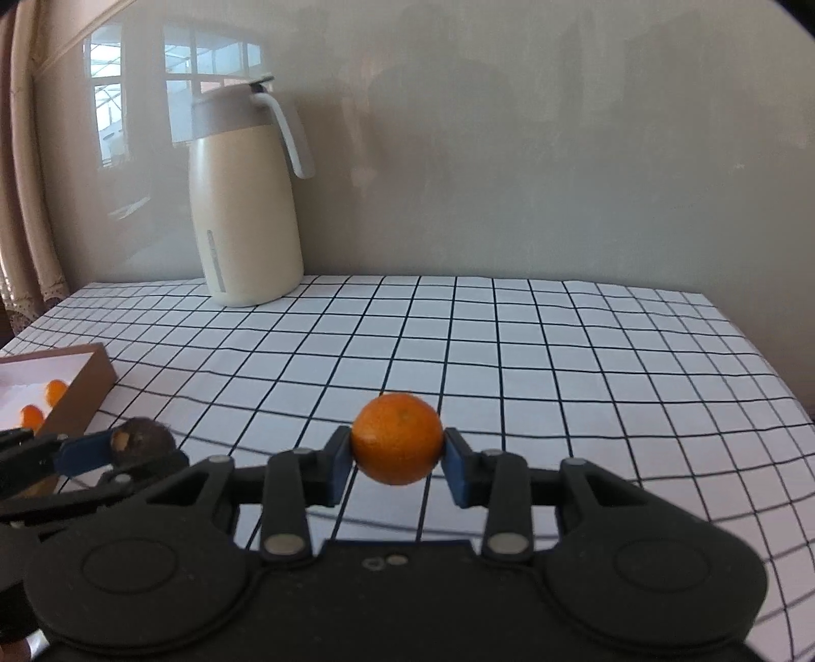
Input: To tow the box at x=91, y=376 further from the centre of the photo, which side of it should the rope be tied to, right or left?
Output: left
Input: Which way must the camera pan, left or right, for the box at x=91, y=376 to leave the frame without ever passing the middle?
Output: right
